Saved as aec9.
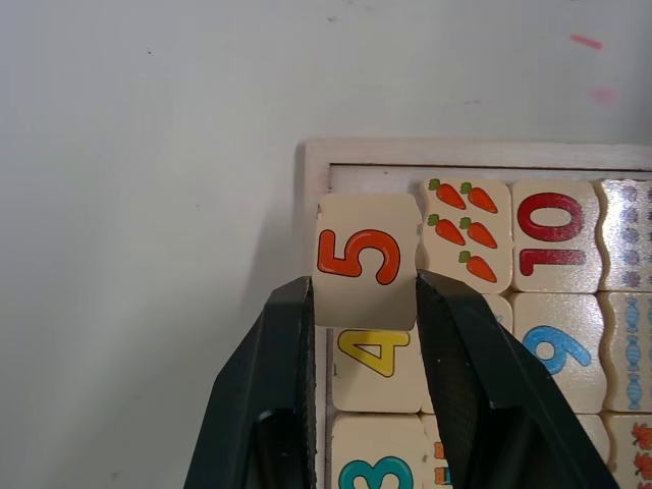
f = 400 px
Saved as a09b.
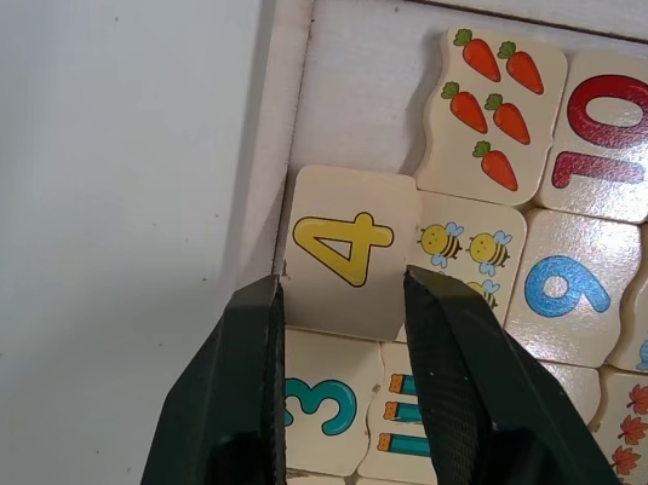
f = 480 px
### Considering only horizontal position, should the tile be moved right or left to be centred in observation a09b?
left

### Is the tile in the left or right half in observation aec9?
right

